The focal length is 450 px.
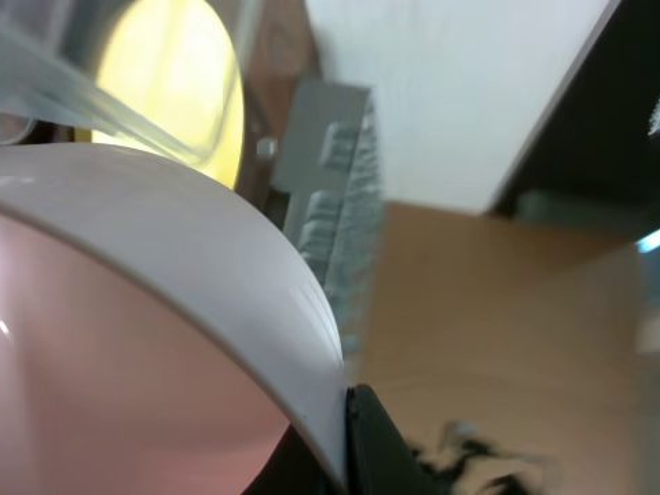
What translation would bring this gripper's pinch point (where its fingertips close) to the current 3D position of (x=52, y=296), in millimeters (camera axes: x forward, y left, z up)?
(26, 76, 21)

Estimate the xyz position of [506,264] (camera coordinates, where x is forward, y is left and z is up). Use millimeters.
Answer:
(1150, -459, -45)

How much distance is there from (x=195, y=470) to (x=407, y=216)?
111.8cm

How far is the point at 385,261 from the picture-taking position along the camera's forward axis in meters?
1.193

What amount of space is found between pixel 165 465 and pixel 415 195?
3.666ft

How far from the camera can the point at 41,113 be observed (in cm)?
21.5

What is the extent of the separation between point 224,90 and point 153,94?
0.075 metres

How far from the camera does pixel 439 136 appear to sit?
85.3cm

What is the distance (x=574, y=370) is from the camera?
108.3 centimetres

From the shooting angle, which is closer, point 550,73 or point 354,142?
point 354,142

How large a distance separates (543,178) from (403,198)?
14.26 inches

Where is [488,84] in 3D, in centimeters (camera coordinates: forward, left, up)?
(67.1, -24.1, 24.7)

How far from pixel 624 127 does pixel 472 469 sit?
64.8cm

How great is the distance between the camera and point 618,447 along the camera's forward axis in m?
1.037

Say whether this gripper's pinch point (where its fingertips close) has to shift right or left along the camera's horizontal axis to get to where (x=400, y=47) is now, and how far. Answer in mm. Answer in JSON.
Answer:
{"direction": "right", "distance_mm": 99}

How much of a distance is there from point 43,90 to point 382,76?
1.860 feet

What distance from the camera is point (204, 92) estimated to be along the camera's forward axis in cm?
34.2

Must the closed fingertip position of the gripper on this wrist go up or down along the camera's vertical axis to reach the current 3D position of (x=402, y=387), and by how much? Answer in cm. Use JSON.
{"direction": "down", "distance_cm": 32.0}

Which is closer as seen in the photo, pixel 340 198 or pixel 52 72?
pixel 52 72

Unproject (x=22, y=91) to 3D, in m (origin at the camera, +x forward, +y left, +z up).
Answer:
(0.201, 0.138, 0.070)

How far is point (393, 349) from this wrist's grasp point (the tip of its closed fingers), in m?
1.090

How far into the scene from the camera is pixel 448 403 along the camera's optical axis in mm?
1107

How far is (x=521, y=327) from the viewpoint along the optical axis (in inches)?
43.96

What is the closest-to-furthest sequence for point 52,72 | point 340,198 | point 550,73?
point 52,72, point 340,198, point 550,73

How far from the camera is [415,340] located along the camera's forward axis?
1.145 meters

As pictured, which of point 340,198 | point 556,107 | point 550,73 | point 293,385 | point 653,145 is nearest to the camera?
point 293,385
